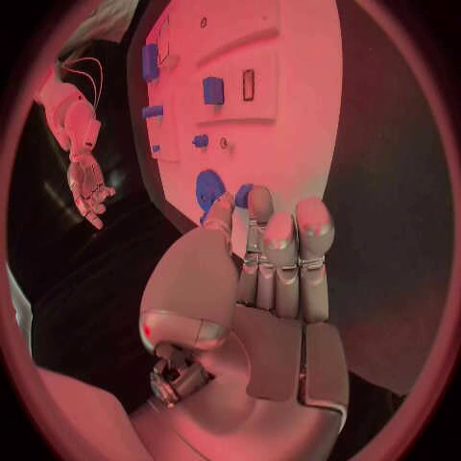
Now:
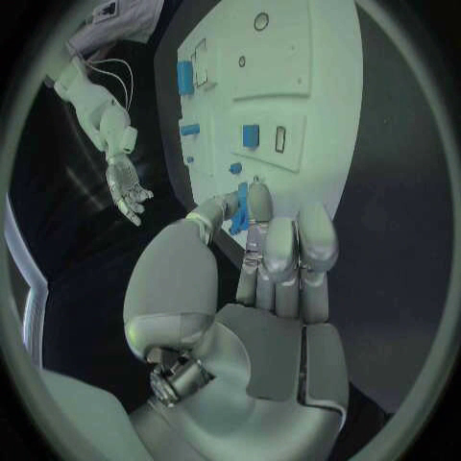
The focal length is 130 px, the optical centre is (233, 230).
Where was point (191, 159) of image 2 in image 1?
[157, 148]
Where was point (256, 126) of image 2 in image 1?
[220, 79]
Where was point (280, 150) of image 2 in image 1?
[250, 97]
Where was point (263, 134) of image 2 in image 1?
[228, 87]
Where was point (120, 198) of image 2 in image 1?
[79, 198]
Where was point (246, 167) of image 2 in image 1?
[212, 136]
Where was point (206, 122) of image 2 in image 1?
[170, 101]
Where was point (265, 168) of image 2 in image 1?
[234, 129]
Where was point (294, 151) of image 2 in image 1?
[266, 93]
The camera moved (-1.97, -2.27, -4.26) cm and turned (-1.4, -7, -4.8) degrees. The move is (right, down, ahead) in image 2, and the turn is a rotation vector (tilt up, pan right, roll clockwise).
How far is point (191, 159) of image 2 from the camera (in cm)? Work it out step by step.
Same point in image 1: (157, 148)
Lens distortion: too large to triangulate
Depth by eye ≈ 28.2 cm
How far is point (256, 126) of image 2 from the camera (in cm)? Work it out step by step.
Same point in image 1: (220, 79)
Lens distortion: too large to triangulate
Depth by eye ≈ 13.5 cm
